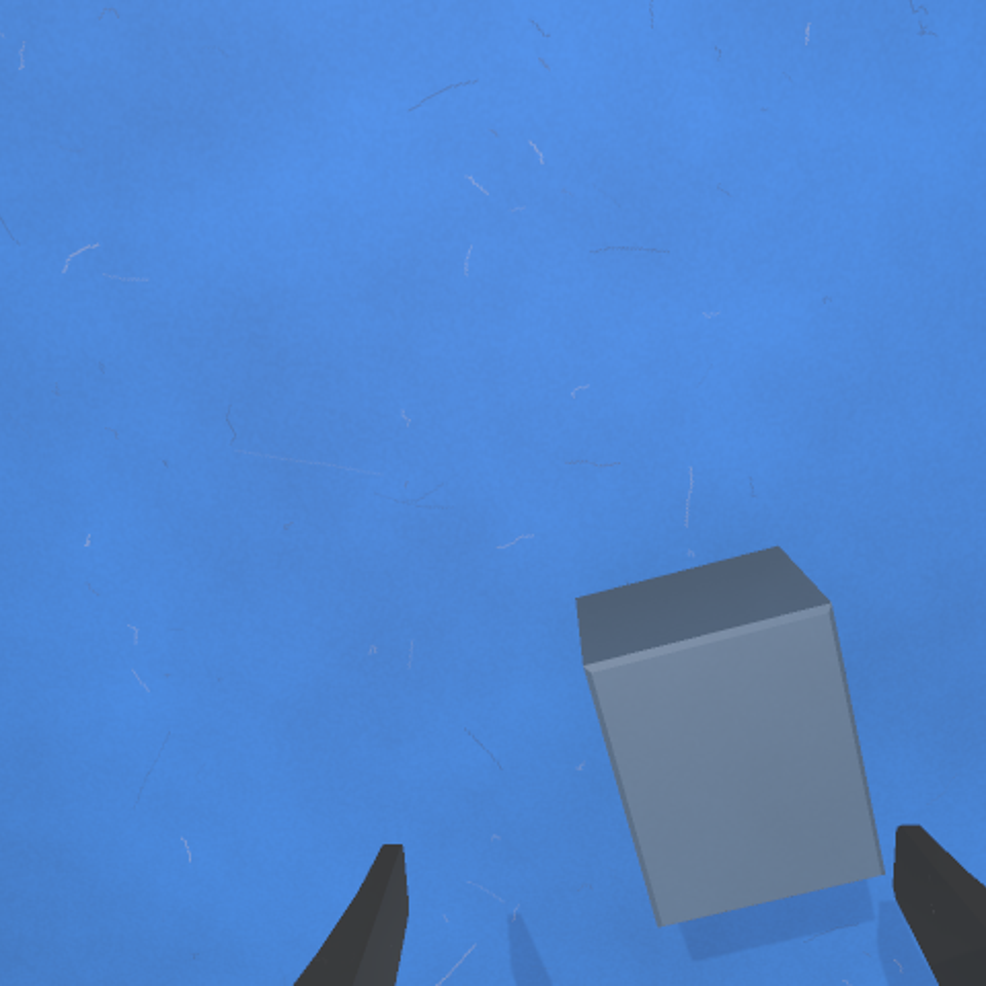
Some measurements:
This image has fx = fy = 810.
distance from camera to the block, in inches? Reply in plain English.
In this image, the depth of the block is roughly 4.2 in.
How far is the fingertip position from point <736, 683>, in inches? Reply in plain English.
Distance from the fingertips to point <736, 683>: 1.0 in.
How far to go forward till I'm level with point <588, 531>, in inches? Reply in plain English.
In the gripper's forward direction, the gap from the tips to point <588, 531> measures 1.3 in.
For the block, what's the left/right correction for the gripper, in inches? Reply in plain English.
Laterally, the block lies away from the gripper tips by 0.4 in right.
